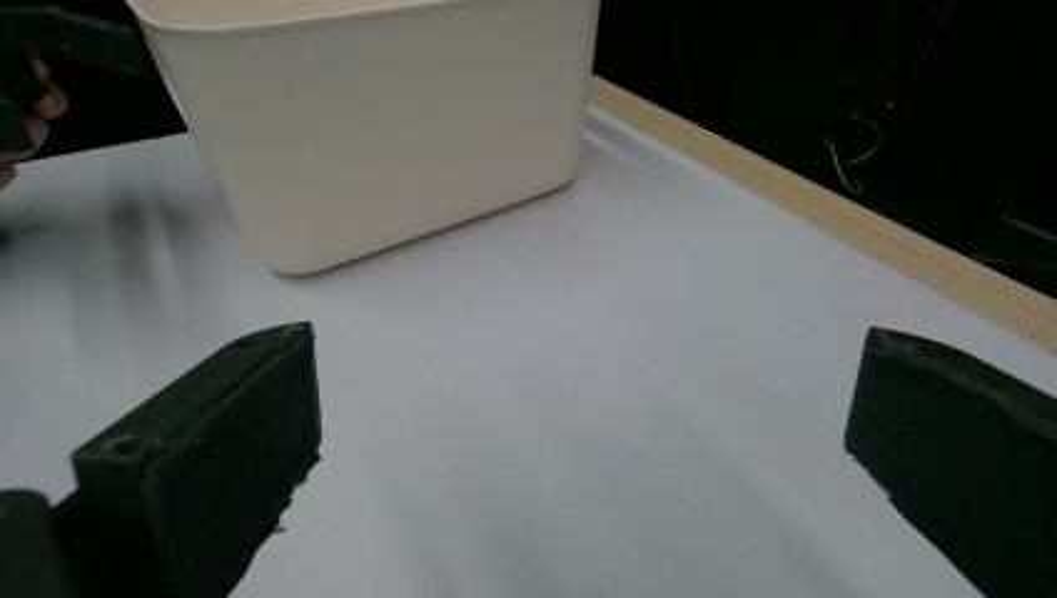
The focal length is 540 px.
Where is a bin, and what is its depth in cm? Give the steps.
Position in the image: (402, 128)
Edges: (193, 137), (582, 137)
Size in pixels = 582 − 193 = 389 px
True size ≈ 23.9 cm
Depth = focal length × true size / size in pixels = 540 × 23.9 / 389 = 33.2 cm
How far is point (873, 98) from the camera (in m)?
1.455
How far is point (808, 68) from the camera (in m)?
1.261
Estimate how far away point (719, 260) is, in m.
0.359
